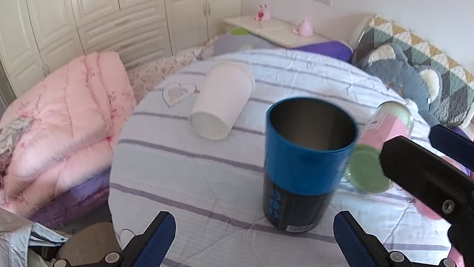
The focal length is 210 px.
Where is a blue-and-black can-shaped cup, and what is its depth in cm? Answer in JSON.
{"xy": [311, 135], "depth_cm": 17.1}
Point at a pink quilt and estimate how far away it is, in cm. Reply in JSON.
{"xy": [80, 108], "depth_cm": 60.1}
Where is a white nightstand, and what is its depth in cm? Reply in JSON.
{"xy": [279, 32], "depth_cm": 129.0}
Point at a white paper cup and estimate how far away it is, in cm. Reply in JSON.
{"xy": [228, 86], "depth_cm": 25.8}
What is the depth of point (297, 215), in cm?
16.7
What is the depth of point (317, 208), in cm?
16.2
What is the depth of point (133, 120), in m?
0.29
